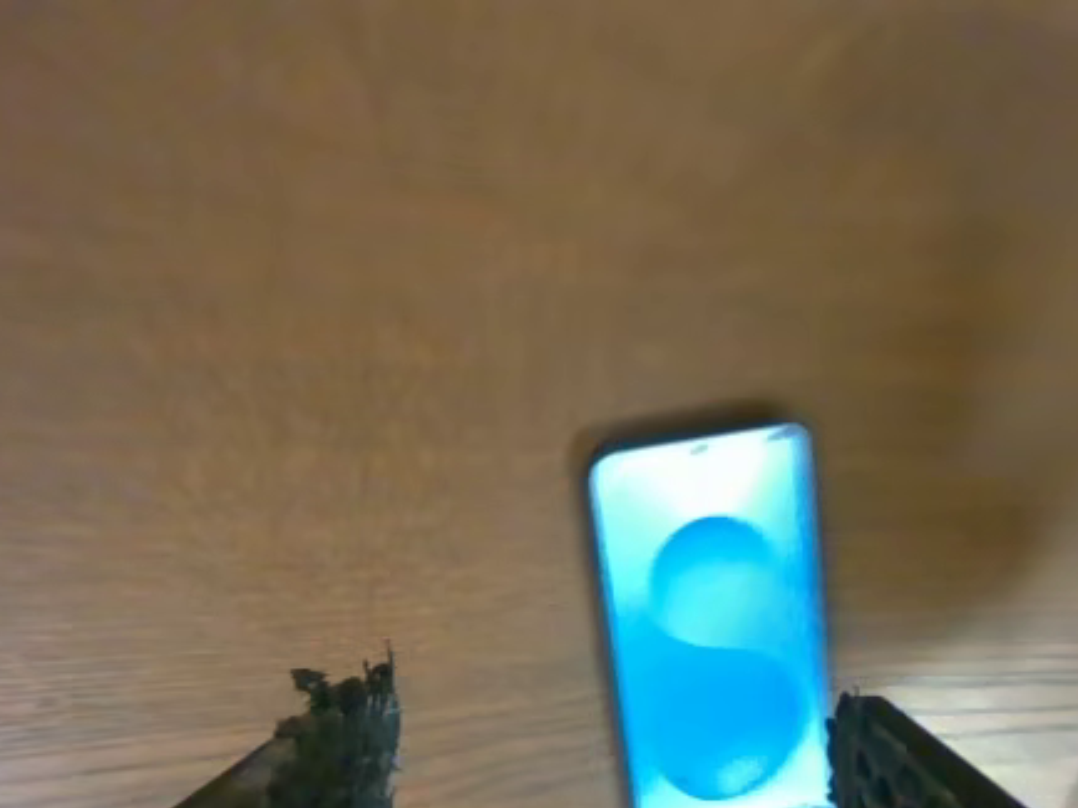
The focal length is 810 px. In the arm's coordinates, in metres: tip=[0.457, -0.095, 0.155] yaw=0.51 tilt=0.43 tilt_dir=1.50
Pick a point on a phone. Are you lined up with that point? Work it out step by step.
Phone: at (704, 498)
Spot straight below the gripper: (499, 502)
Offset right in the image: about 0.064 m
Offset up in the image: about 0.001 m
Image right, in the arm's axes = (cos(yaw), sin(yaw)) = (cos(0.51), sin(0.51)) = (0.873, 0.488)
Image up, in the arm's axes = (-sin(yaw), cos(yaw)) = (-0.488, 0.873)
Move = offset right * image right + offset up * image up = 0.064 * (0.873, 0.488) + 0.001 * (-0.488, 0.873) = (0.055, 0.032) m
Target = tip + move = (0.457, -0.095) + (0.055, 0.032) = (0.512, -0.063) m
Distance to move = sqrt(0.055^2 + 0.032^2) = 0.064 m
Lined up (within 0.02 m)? 0.064 >= 0.02, so no
